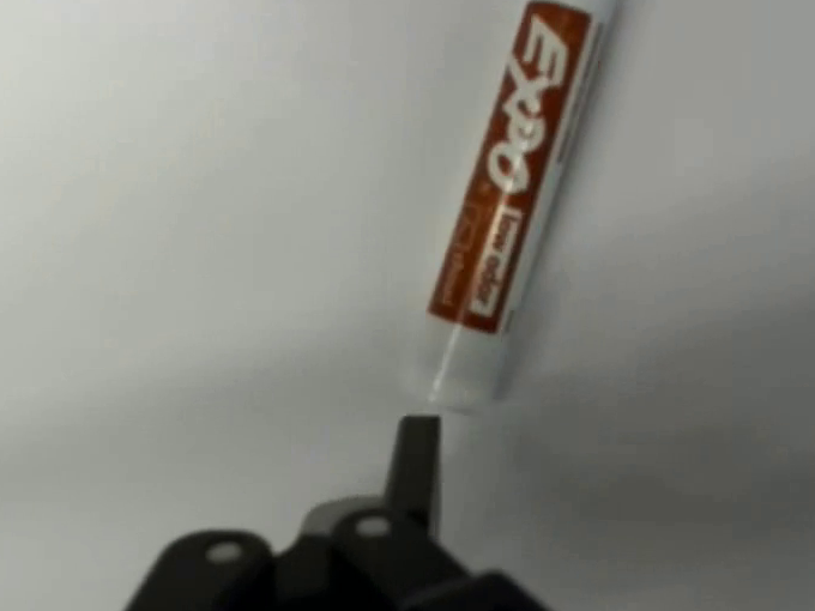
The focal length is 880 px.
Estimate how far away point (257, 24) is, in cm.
17.2
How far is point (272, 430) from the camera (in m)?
0.188
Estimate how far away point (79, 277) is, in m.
0.176
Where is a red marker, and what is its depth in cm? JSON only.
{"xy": [523, 153], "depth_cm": 16.8}
